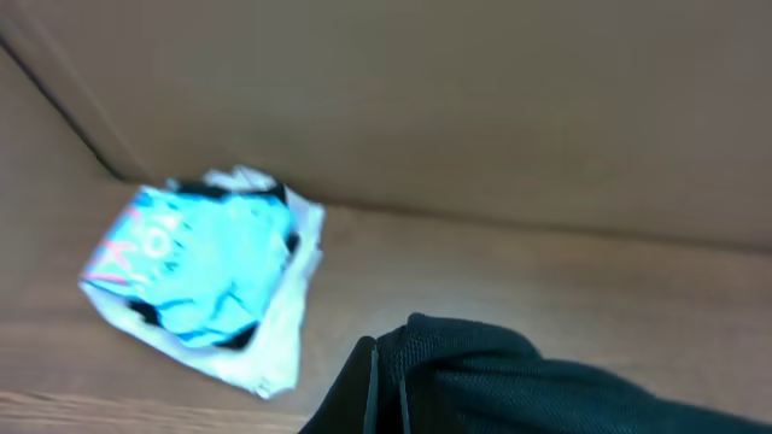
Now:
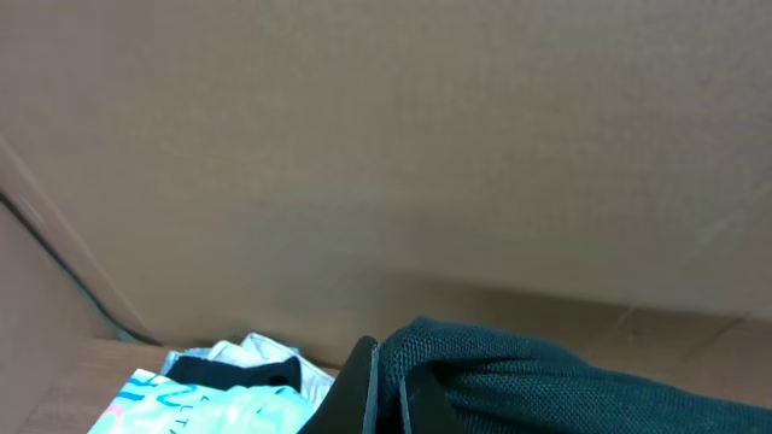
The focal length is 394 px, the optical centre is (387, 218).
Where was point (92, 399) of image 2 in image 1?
[104, 224]
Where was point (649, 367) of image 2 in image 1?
[575, 188]
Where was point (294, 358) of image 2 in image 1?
[281, 186]
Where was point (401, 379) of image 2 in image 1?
on the gripper
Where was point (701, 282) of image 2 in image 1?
[616, 99]
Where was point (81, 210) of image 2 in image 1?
[68, 32]
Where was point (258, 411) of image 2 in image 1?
[252, 212]
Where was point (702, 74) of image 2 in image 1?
out of view
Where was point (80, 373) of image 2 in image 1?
[88, 205]
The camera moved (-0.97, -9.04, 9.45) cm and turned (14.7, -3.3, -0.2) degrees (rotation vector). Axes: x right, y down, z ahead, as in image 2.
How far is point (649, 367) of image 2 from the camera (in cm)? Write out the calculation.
In image 1: (575, 188)
Lens distortion: small
With the camera's turn undone = (575, 188) rotated by (-14.7, 3.3, 0.2) degrees = (607, 291)
Shift in y = 291 - 367 = -76 px
Pixels from centre = 291 - 218 = 73 px
Depth = (focal length * move down - pixels from centre * move ahead) / shift = (394 * (-9.04) - 73 * 9.45) / (-76) = (-3561.76 - 689.85) / (-76) = -4251.61 / (-76) = 55.9 cm
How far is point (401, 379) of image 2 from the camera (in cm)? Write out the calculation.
In image 1: it moves with the camera, so can't triangulate
Estimated depth: about 7.3 cm
